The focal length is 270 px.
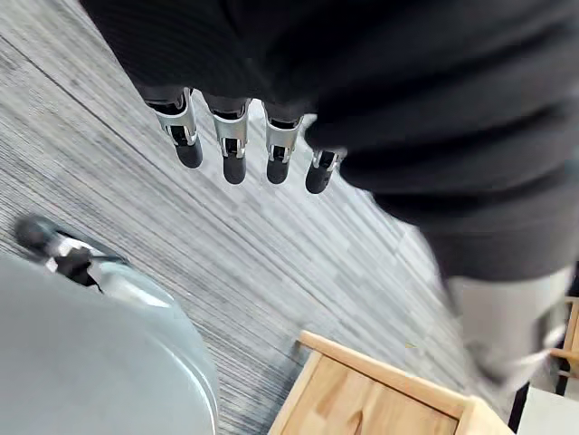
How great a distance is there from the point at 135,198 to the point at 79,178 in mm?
93

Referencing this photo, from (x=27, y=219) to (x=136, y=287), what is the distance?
30.7 centimetres

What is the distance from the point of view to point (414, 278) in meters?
0.984

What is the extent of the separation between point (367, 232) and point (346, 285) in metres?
0.182

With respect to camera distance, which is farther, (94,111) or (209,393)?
(94,111)

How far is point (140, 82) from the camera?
3.23 inches

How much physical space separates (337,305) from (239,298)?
0.306 m

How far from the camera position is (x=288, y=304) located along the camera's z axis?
0.715 meters

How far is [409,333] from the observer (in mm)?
959

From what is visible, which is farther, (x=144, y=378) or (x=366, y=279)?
(x=366, y=279)

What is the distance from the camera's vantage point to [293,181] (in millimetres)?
739

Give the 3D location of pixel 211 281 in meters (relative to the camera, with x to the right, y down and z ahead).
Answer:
(-0.191, 0.124, 0.614)

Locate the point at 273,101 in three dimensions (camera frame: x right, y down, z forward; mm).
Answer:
(-6, -31, 67)

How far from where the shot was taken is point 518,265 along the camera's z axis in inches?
3.12

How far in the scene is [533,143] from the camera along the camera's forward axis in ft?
0.184

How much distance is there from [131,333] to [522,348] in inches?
9.47

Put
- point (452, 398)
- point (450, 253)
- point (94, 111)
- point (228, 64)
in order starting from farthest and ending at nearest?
point (94, 111) → point (452, 398) → point (450, 253) → point (228, 64)

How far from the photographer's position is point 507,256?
3.09 inches

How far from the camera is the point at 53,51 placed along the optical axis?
47.8 centimetres

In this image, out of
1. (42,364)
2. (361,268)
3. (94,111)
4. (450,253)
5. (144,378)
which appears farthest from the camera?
(361,268)

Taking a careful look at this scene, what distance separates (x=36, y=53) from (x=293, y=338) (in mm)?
785

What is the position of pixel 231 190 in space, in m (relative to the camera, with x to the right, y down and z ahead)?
(-0.155, -0.084, 0.646)

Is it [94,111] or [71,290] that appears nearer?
[71,290]
